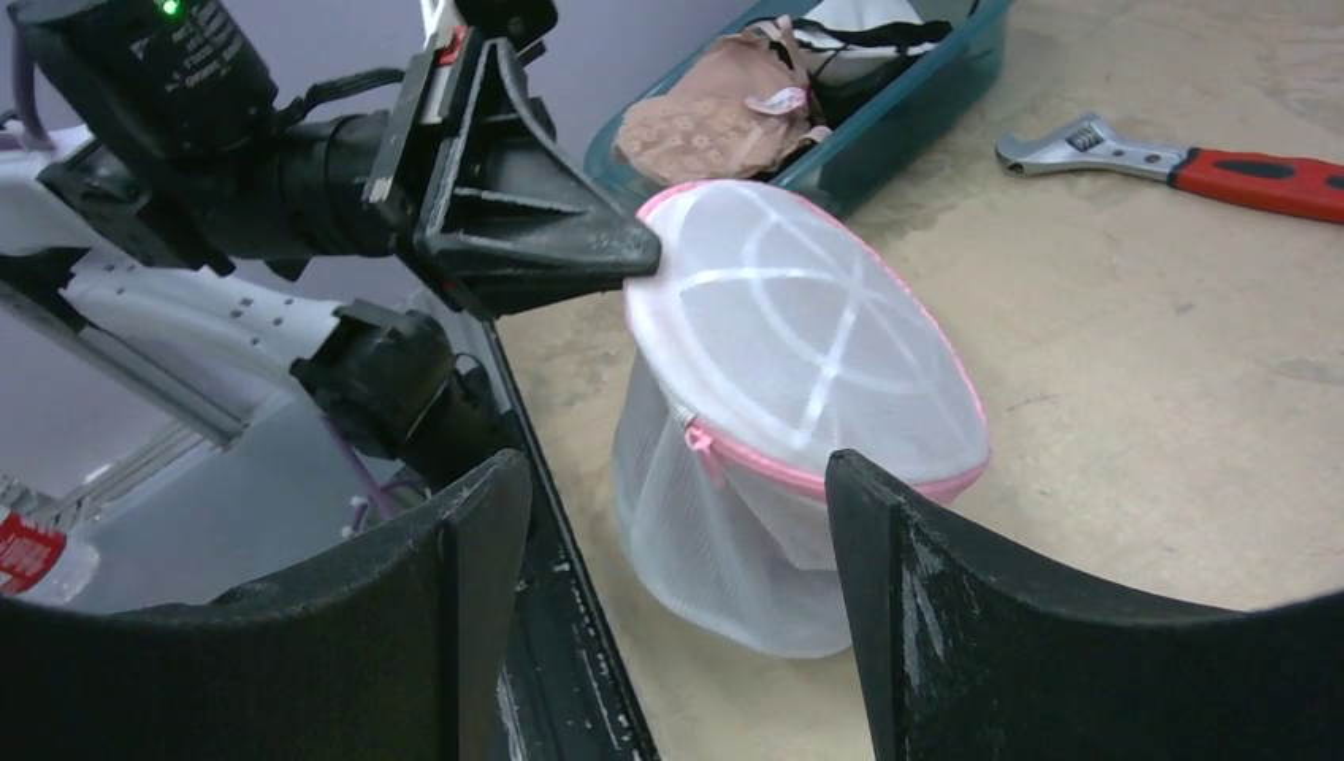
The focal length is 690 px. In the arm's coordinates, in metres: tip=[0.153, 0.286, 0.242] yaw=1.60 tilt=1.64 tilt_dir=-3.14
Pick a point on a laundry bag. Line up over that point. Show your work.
Laundry bag: at (799, 365)
Spot straight below the gripper: (897, 749)
Offset right in the image ≈ 0.016 m (measured in the arm's xy plane; from this camera angle, the point appears left of the landing spot)
Offset up in the image ≈ 0.079 m
Image right, in the arm's axes = (cos(yaw), sin(yaw)) = (cos(1.60), sin(1.60)) = (-0.029, 1.000)
Image up, in the arm's axes = (-sin(yaw), cos(yaw)) = (-1.000, -0.029)
Move = offset right × image right + offset up × image up = 0.016 × (-0.029, 1.000) + 0.079 × (-1.000, -0.029) = (-0.079, 0.014) m
New position = tip + move = (0.153, 0.286) + (-0.079, 0.014) = (0.074, 0.300) m
Distance to move = √((-0.079)² + 0.014²) = 0.080 m
Lined up to begin with (within 0.02 m)? 0.080 ≥ 0.02, so no
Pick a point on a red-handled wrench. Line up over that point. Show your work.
Red-handled wrench: at (1271, 183)
Spot straight below the gripper: (897, 749)
Offset right in the image ≈ 0.268 m
Offset up in the image ≈ 0.256 m
Image right, in the arm's axes = (cos(yaw), sin(yaw)) = (cos(1.60), sin(1.60)) = (-0.029, 1.000)
Image up, in the arm's axes = (-sin(yaw), cos(yaw)) = (-1.000, -0.029)
Move = offset right × image right + offset up × image up = 0.268 × (-0.029, 1.000) + 0.256 × (-1.000, -0.029) = (-0.264, 0.261) m
New position = tip + move = (0.153, 0.286) + (-0.264, 0.261) = (-0.111, 0.547) m
Distance to move = √((-0.264)² + 0.261²) = 0.371 m
Lined up to begin with (within 0.02 m)? 0.371 ≥ 0.02, so no
